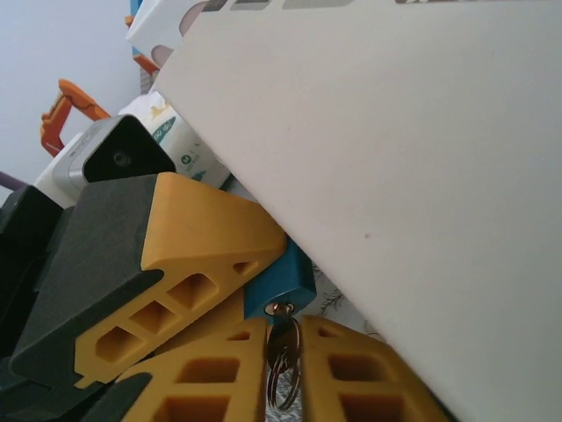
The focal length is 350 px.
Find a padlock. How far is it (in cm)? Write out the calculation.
Pixel: (282, 283)
Edge pixels: (262, 272), (303, 308)
Size in pixels = √((303 - 262)² + (308 - 272)²) = 55 px
Actual size ≈ 1.6 cm
Depth = focal length · actual size / size in pixels = 350 · 1.6 / 55 = 10.2 cm
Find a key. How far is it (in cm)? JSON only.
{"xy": [283, 338], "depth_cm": 9.5}
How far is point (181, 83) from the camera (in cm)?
14.1
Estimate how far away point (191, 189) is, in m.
0.10
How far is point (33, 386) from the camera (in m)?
0.08
